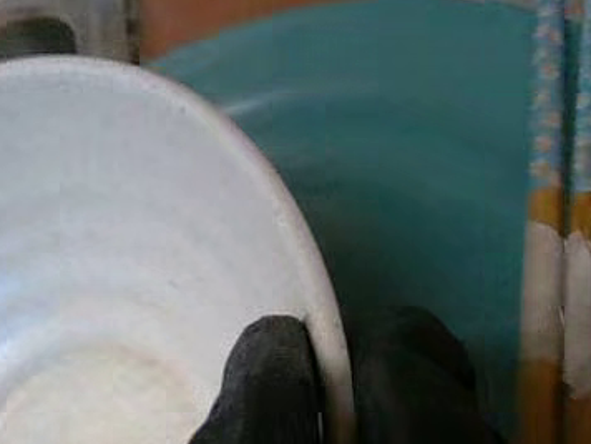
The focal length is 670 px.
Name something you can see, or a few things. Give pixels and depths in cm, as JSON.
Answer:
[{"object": "bowl", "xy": [25, 379], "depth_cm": 15.4}, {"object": "plate", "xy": [437, 130], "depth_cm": 16.3}]

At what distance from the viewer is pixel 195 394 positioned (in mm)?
134

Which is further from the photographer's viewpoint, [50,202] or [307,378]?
[50,202]

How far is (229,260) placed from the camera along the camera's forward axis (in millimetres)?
123

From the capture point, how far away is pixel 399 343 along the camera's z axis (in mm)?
78

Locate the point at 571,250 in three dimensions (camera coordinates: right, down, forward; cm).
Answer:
(5.1, 0.5, 12.5)

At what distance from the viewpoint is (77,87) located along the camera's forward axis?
4.96 inches

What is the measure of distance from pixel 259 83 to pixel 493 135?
0.069 m

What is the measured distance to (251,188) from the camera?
0.096 m

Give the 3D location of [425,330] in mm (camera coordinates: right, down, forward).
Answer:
(16, 13, 81)

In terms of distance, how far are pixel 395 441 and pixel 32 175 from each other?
0.112 metres

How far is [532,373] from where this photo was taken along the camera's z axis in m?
0.115

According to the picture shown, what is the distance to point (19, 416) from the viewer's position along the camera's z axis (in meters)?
0.151

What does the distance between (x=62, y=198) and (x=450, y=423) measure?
0.109 m

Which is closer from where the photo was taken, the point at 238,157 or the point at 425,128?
the point at 238,157

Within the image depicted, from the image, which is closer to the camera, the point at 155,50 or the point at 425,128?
the point at 425,128

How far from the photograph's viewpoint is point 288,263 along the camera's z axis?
92 mm
